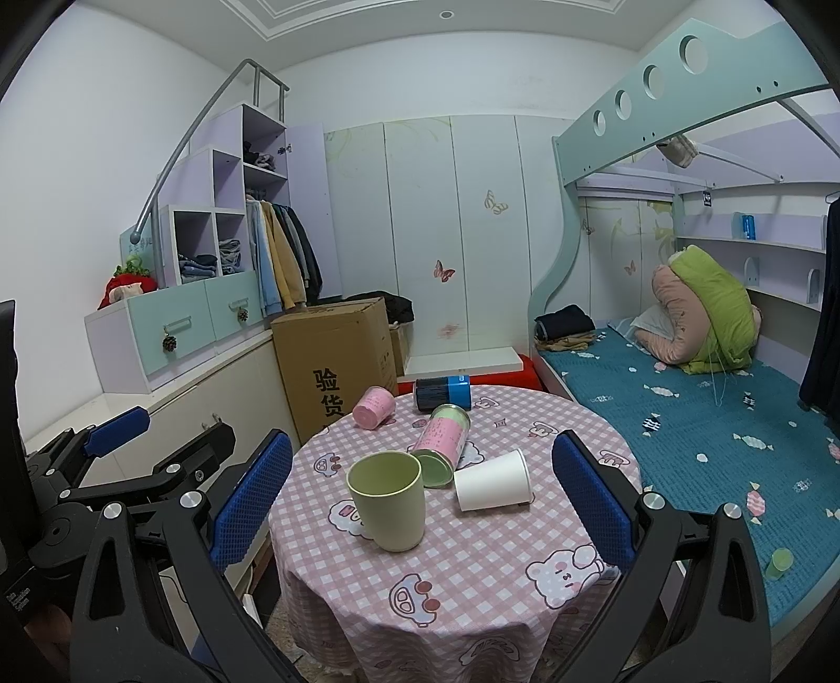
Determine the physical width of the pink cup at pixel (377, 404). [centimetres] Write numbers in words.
six centimetres
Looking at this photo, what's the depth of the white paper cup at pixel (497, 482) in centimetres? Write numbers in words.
thirty-five centimetres
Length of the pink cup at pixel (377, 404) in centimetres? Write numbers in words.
nine centimetres
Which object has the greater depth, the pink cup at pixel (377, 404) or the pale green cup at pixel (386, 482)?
the pink cup
